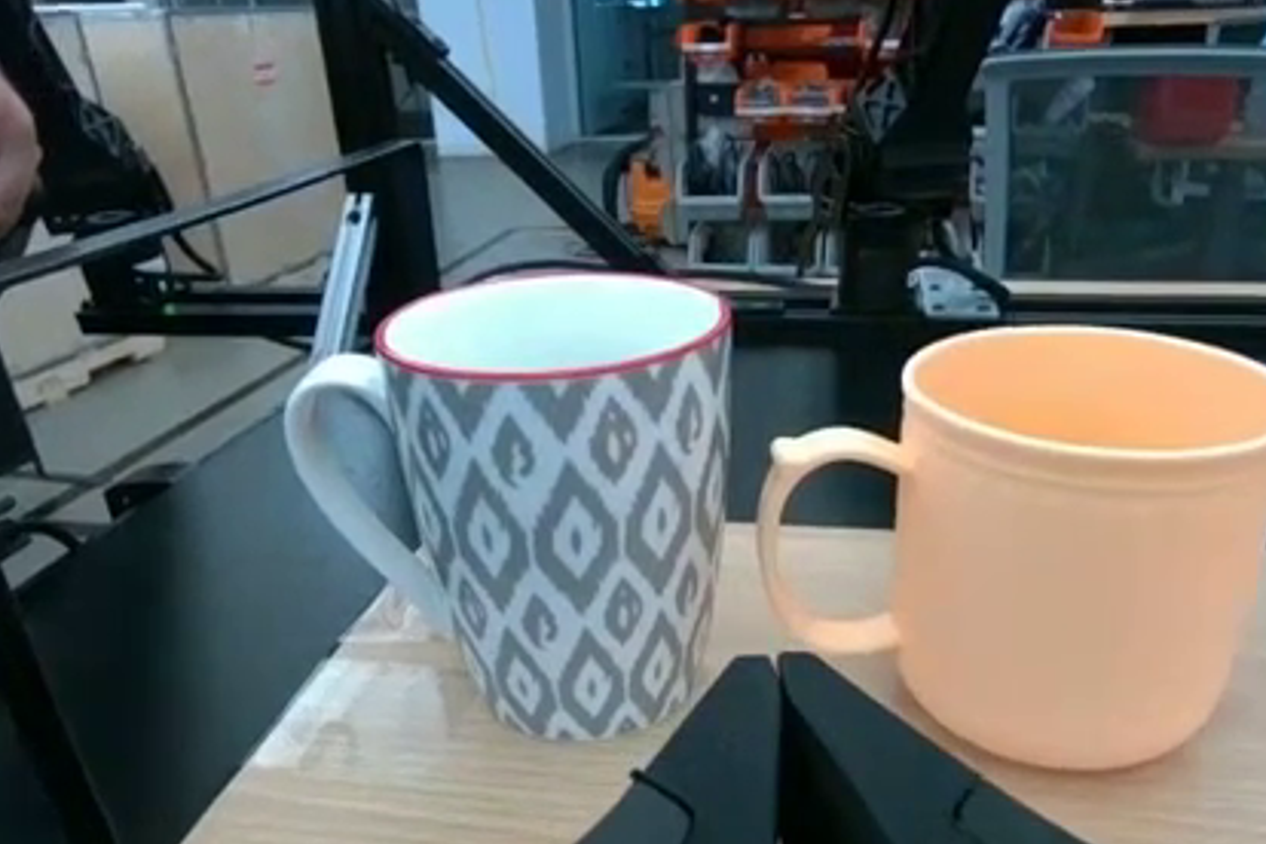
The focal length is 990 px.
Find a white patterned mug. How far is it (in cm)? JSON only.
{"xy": [542, 383], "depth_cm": 20.1}
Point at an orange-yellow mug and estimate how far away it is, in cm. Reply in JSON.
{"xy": [1087, 460], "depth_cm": 19.1}
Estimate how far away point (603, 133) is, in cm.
498.9
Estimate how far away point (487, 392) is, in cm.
20.3
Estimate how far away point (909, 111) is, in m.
0.59
